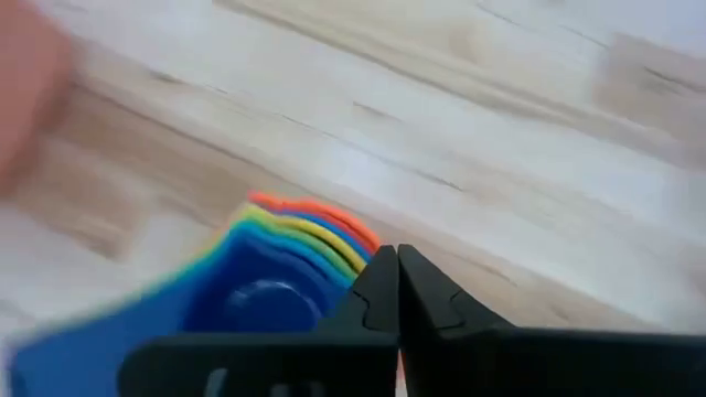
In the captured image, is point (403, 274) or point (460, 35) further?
point (460, 35)

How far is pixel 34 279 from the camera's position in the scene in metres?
0.19

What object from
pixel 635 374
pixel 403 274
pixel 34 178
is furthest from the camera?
pixel 34 178

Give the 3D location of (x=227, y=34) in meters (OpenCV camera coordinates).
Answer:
(-0.078, -0.099, 0.210)

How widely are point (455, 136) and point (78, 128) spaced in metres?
0.22

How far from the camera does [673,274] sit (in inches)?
6.46

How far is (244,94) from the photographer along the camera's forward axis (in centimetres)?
20.2

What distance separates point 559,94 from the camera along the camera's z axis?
18.5 centimetres

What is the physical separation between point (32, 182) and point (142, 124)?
73mm

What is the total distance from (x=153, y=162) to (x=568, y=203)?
0.22m

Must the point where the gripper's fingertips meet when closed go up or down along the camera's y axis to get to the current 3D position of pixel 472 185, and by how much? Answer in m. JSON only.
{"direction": "up", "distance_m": 0.027}

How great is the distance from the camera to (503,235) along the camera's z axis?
0.17 m

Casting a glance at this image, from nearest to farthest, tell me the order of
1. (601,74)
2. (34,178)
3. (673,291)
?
(673,291) < (601,74) < (34,178)

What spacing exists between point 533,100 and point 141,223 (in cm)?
22.1

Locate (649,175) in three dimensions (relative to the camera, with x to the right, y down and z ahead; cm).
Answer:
(14.2, -1.3, 17.3)

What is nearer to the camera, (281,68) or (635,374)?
(635,374)

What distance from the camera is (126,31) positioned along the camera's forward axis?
0.711 ft

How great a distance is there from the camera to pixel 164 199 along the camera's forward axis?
0.643 feet

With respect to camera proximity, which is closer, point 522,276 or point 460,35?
point 522,276

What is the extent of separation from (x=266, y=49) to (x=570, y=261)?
7.80 inches

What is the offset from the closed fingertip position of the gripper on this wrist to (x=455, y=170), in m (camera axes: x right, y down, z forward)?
(0.039, -0.035, 0.074)

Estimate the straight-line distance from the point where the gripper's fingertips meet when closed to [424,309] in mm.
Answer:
41

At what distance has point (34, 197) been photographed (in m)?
0.20

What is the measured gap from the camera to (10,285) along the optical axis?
7.68 inches

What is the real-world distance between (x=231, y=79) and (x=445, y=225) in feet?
0.48

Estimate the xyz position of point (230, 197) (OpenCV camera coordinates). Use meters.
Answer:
(-0.070, -0.002, 0.193)

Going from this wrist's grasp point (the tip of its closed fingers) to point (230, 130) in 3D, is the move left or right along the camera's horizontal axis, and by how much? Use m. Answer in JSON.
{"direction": "left", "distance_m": 0.083}
